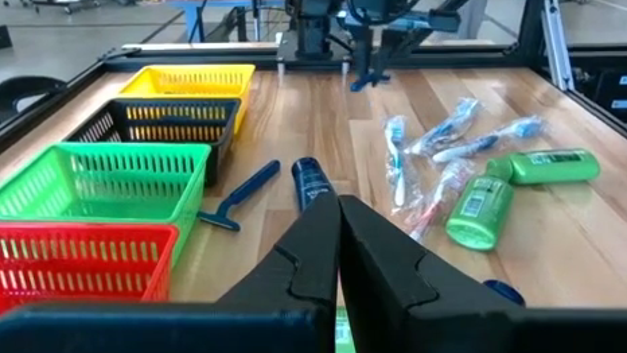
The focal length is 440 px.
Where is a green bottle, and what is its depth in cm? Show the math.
Position in the image: (552, 166)
Endpoints: (486, 170), (597, 163)
Size in the image = sqrt((597 - 486)**2 + (170 - 163)**2) = 111 px
Real size ~ 10.8 cm
Depth = focal length * real size / size in the image = 440 * 10.8 / 111 = 42.8 cm
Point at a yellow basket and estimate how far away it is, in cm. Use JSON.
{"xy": [160, 81], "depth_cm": 61.3}
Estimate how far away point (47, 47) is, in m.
4.00
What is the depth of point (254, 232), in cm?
37.0
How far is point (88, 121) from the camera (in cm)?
45.5
